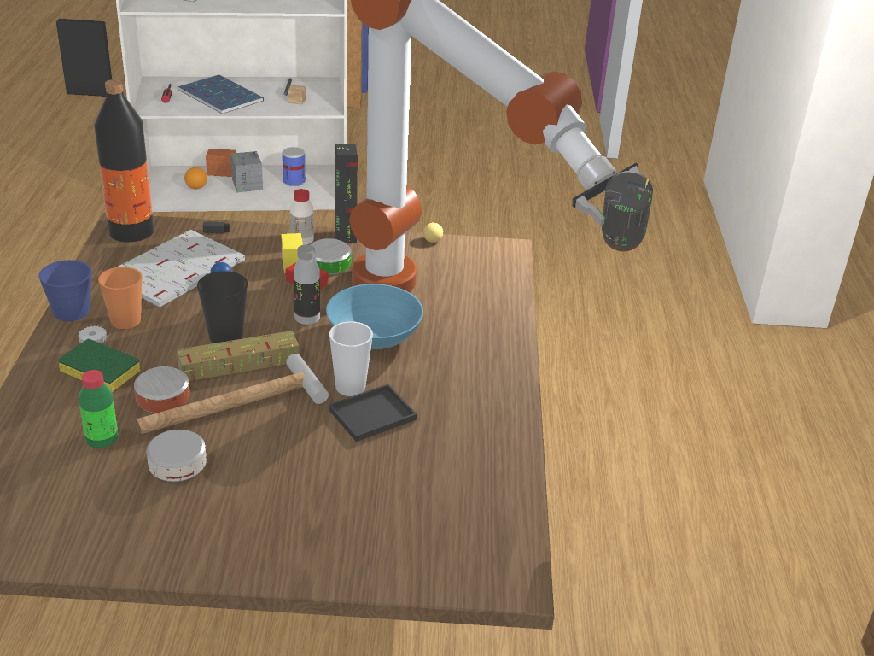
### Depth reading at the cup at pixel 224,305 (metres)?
1.86

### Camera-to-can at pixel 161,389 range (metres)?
1.76

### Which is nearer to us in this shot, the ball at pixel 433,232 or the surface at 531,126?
surface at 531,126

